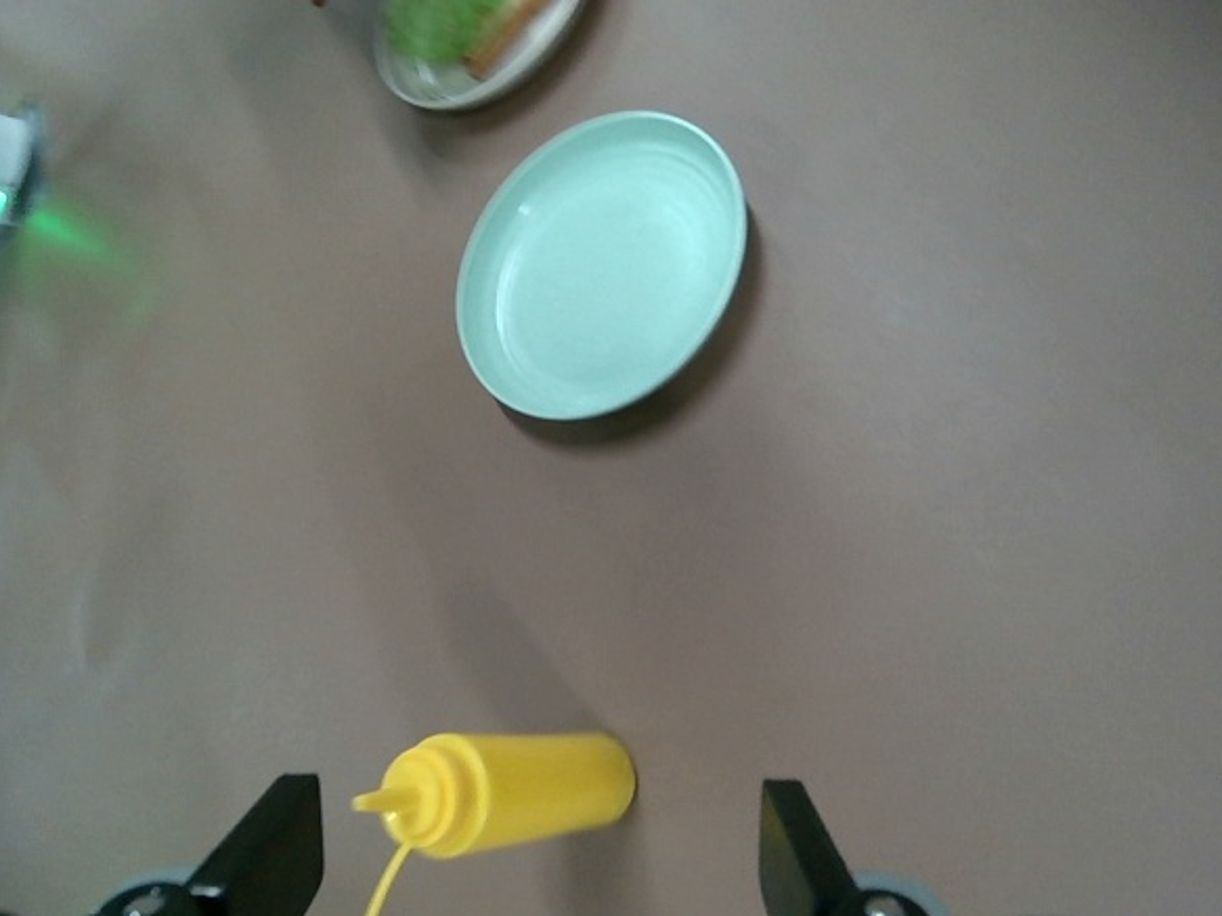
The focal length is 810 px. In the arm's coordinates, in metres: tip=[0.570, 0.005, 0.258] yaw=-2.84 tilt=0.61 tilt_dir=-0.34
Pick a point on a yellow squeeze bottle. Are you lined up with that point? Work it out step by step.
Yellow squeeze bottle: at (462, 795)
Spot straight below the gripper: (838, 741)
Offset right in the image ≈ -0.117 m
Offset up in the image ≈ -0.016 m
Image right, in the arm's axes = (cos(yaw), sin(yaw)) = (cos(-2.84), sin(-2.84)) = (-0.955, -0.297)
Image up, in the arm's axes = (-sin(yaw), cos(yaw)) = (0.297, -0.955)
Move = offset right × image right + offset up × image up = -0.117 × (-0.955, -0.297) + (-0.016) × (0.297, -0.955) = (0.107, 0.050) m
Target = tip + move = (0.570, 0.005) + (0.107, 0.050) = (0.677, 0.055) m
Length of the move = √(0.107² + 0.050²) = 0.118 m
Lined up (within 0.02 m)? 0.118 ≥ 0.02, so no
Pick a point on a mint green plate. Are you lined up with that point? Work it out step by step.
Mint green plate: at (606, 250)
Spot straight below the gripper: (838, 741)
Offset right in the image ≈ -0.121 m
Offset up in the image ≈ 0.295 m
Image right, in the arm's axes = (cos(yaw), sin(yaw)) = (cos(-2.84), sin(-2.84)) = (-0.955, -0.297)
Image up, in the arm's axes = (-sin(yaw), cos(yaw)) = (0.297, -0.955)
Move = offset right × image right + offset up × image up = -0.121 × (-0.955, -0.297) + 0.295 × (0.297, -0.955) = (0.203, -0.246) m
Target = tip + move = (0.570, 0.005) + (0.203, -0.246) = (0.773, -0.241) m
Length of the move = √(0.203² + (-0.246)²) = 0.319 m
Lined up (within 0.02 m)? 0.319 ≥ 0.02, so no
